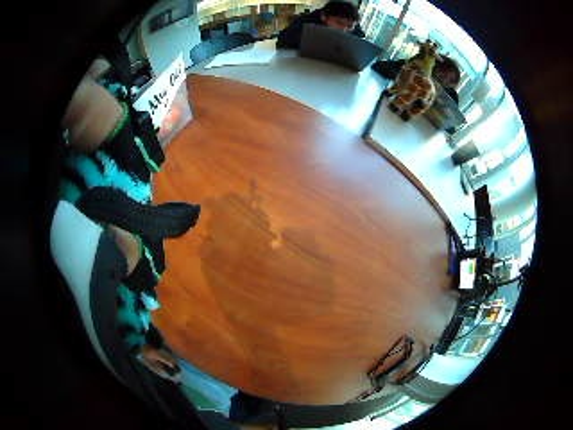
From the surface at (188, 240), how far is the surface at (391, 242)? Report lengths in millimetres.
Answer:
Approx. 352 mm.
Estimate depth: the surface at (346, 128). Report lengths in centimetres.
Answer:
Approx. 27.6 cm.
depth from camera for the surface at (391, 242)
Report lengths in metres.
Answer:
Approx. 0.215 m.
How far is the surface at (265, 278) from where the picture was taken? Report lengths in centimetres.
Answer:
Approx. 17.7 cm.
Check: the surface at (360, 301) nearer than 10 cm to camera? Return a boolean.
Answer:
False
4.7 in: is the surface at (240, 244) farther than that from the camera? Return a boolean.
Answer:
True
